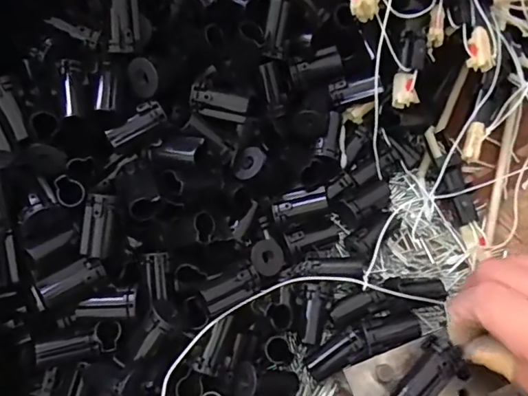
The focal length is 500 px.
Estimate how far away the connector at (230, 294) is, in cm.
28.4
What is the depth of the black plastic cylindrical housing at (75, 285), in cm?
28.0
